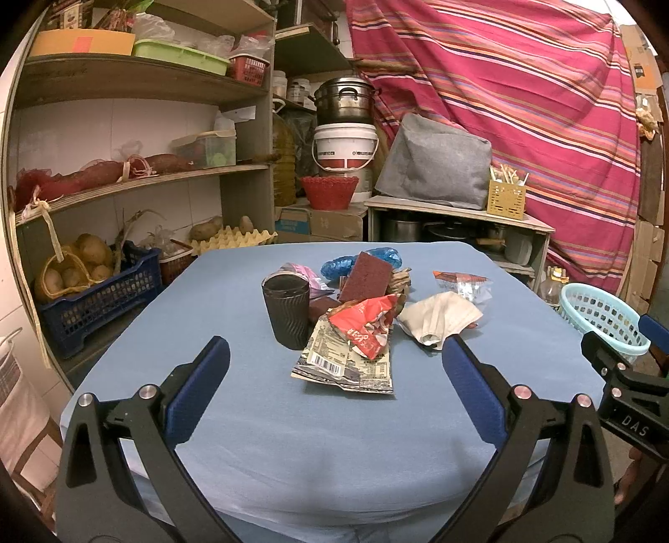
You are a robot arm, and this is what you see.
Tell me which of the spot at pixel [207, 370] and the black cup seen at [288, 311] is more distant from the lens. Reply in plain English.

The black cup seen at [288, 311] is farther.

If I'm looking through this camera, how far away is the spot at pixel [123, 266]? Reply in plain English.

It's 56.3 cm away.

How far does the camera sit from the desk seen at [234, 301]? Reply in plain English.

Somewhere near 40.8 cm.

Please tell me the depth of the spot at pixel [412, 283] as seen from the camera. Reply in plain English.

46.0 cm or so.

Please compute the straight-line distance between the desk seen at [234, 301] and the black cup seen at [288, 311]. Reply in plain English.

Around 16.2 cm.

What's the depth to the spot at pixel [314, 98]? Reply in plain English.

About 105.3 cm.

